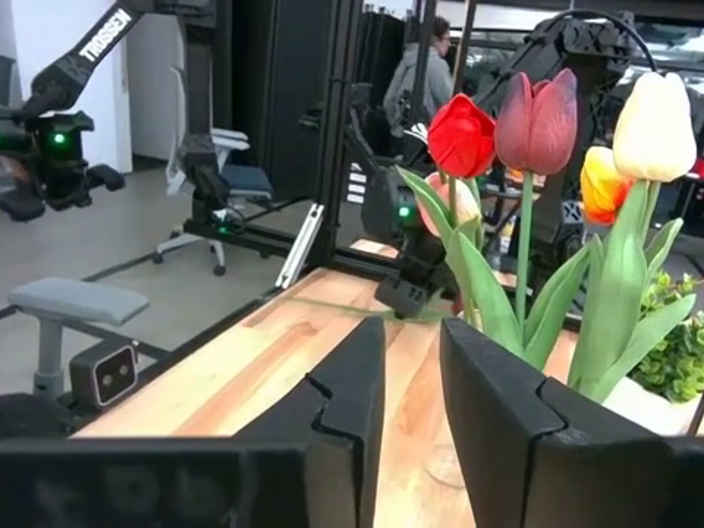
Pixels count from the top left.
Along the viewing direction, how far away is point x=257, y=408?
461 mm

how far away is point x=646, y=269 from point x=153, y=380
445 mm

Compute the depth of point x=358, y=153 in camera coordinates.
735 mm

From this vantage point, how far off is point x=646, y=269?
208 mm

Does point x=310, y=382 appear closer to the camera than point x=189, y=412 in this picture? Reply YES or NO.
YES

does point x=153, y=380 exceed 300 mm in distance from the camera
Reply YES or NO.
YES

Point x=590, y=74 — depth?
549 mm

